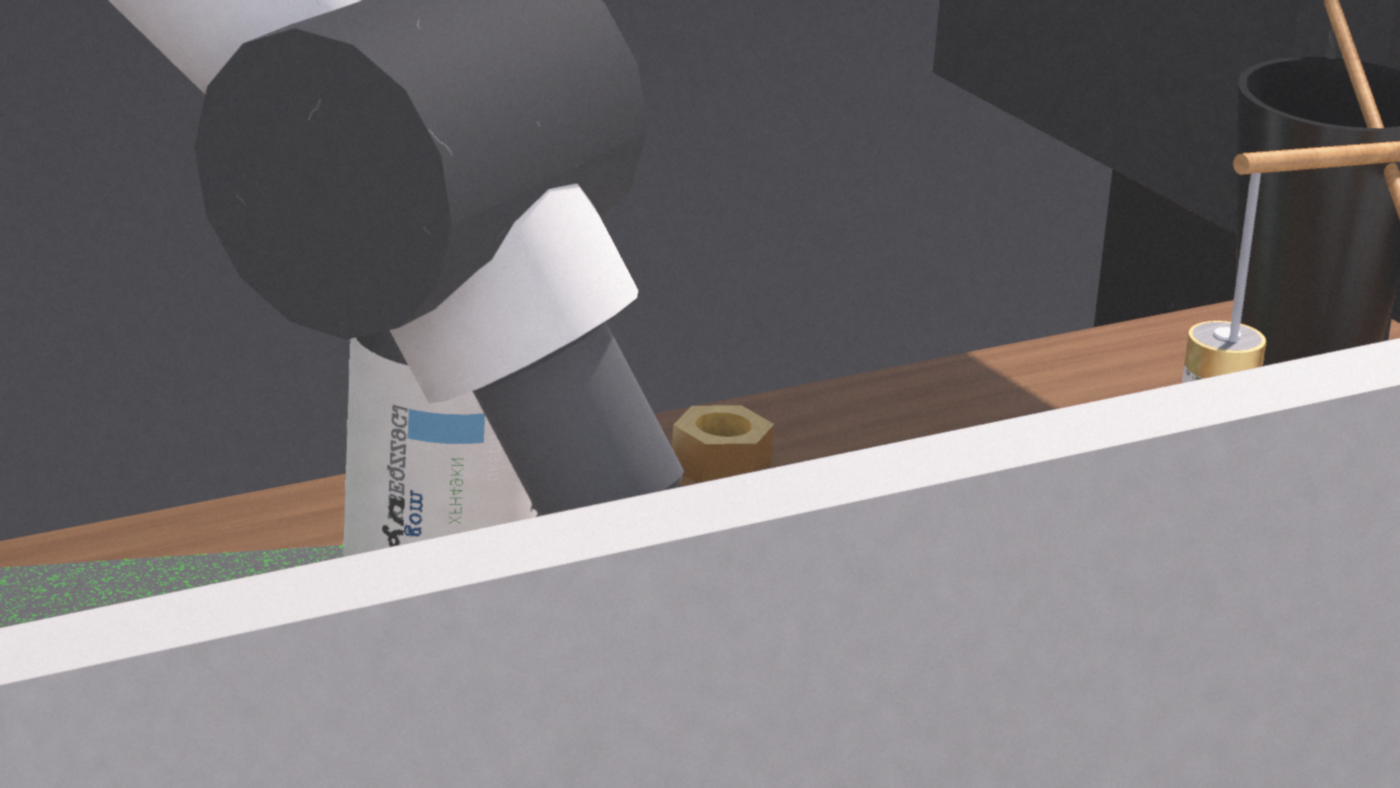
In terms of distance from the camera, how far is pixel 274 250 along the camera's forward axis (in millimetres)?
1143

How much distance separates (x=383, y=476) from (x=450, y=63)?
354 millimetres

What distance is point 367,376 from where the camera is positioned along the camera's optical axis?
1436 mm

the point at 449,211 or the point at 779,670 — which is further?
the point at 449,211

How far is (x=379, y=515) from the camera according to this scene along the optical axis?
1.452 m

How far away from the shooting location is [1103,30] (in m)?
1.773

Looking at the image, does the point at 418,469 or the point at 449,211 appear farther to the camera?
the point at 418,469

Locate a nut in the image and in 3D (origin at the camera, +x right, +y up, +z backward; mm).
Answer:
[722, 442], at (10, -21, -1688)

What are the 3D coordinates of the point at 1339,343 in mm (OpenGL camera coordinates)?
(238, 19, -1460)

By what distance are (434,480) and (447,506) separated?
11 millimetres

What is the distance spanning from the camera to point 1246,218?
4.254ft

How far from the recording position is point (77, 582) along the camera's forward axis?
1.572 m

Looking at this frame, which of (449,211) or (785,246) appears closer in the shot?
(449,211)

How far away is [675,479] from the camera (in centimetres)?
117.0

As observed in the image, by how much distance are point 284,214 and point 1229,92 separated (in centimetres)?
67.6

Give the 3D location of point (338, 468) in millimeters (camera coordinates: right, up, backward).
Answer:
(-292, -60, -3166)

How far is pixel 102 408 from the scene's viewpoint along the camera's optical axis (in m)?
3.238

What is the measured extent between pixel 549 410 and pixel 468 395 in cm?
27.2
